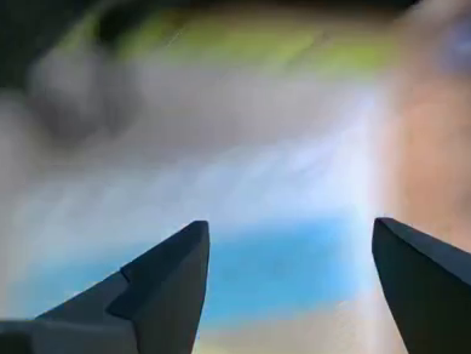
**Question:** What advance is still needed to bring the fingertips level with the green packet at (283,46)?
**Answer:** Close to 0.207 m.

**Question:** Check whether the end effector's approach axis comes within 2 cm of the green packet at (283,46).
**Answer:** No

